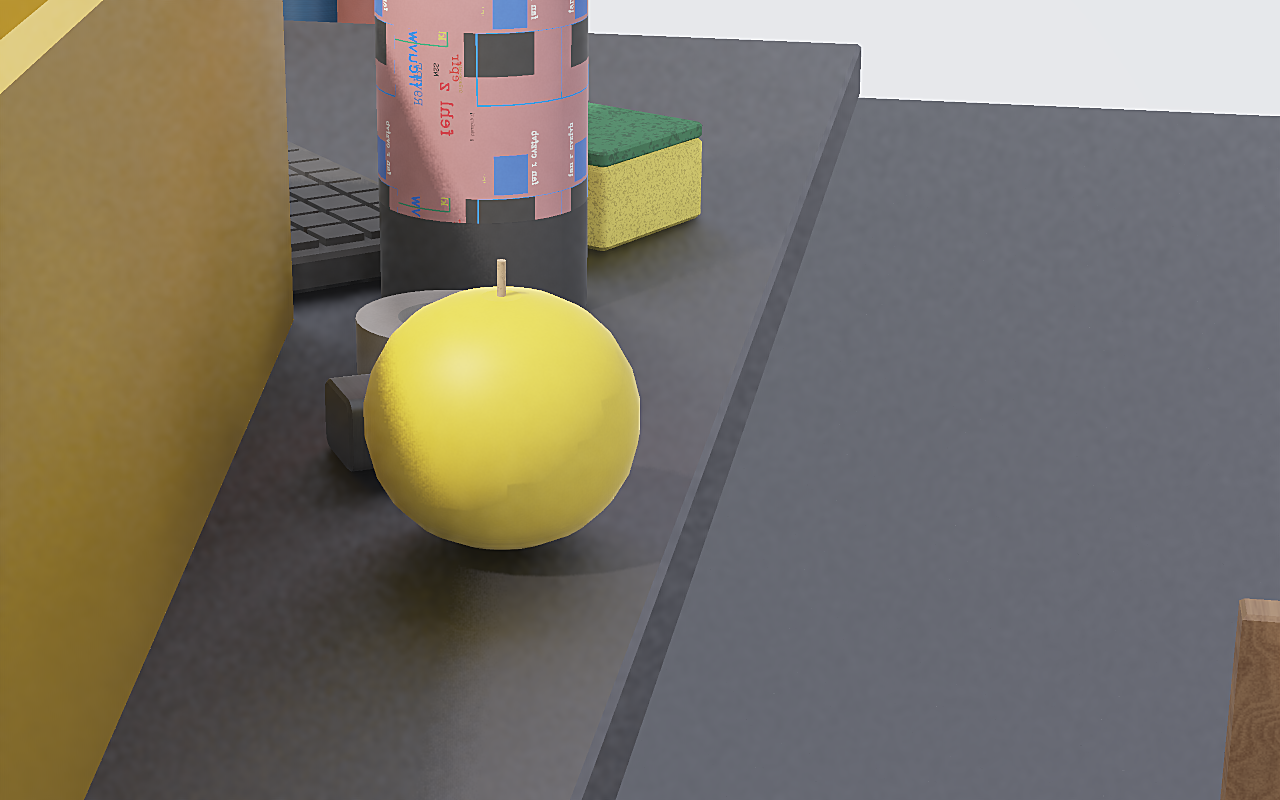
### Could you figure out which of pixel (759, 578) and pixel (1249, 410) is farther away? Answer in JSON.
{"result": "pixel (1249, 410)"}

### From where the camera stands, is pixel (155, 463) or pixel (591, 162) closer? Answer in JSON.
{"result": "pixel (155, 463)"}

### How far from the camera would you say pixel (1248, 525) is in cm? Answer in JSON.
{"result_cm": 306.6}

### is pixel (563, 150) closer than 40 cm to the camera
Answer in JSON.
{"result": false}

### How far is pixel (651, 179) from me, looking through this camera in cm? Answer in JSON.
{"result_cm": 103.4}

